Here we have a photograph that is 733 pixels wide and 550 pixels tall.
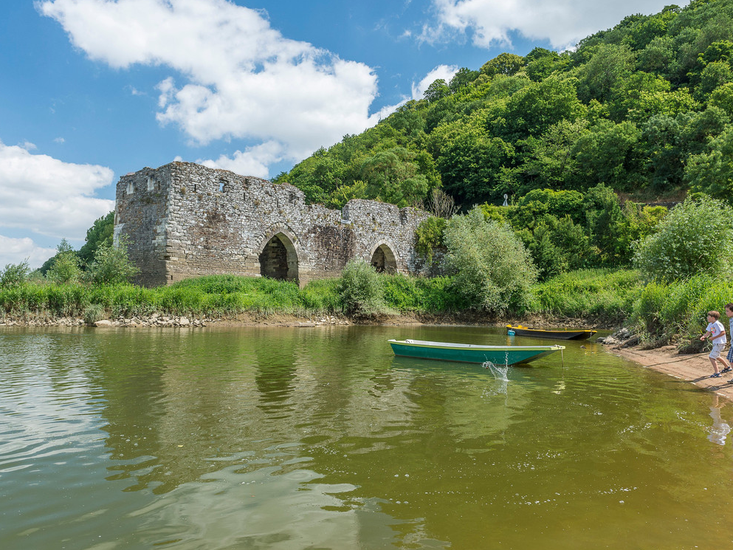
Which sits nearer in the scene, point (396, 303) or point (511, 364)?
point (511, 364)

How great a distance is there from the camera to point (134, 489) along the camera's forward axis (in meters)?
3.18

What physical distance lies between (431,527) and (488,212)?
30.9 metres

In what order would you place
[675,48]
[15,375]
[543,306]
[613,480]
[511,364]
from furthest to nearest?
[675,48]
[543,306]
[511,364]
[15,375]
[613,480]

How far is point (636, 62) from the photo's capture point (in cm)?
4832

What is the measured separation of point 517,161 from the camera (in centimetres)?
4202

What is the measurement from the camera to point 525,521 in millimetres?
2826

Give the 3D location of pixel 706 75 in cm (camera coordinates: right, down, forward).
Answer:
(2943, -1728, 3829)

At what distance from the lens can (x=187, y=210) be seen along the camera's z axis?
1969 centimetres

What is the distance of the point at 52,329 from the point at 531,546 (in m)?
15.6

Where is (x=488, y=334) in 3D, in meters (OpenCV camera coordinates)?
(4.76, 2.33, 17.43)

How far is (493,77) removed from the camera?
64875 mm

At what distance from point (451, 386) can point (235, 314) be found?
1332cm

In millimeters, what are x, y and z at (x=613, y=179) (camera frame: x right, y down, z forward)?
(19856, -7675, 35715)

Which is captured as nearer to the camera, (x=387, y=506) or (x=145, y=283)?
(x=387, y=506)

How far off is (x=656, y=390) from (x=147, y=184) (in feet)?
66.7

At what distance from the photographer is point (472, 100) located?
5760cm

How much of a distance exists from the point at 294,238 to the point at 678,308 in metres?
17.1

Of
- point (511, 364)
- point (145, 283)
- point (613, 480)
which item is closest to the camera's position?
point (613, 480)

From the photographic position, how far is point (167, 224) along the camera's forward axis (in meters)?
19.1

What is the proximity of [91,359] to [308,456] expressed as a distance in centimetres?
655

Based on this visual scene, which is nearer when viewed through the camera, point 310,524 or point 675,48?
point 310,524

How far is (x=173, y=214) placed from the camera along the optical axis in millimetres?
19289
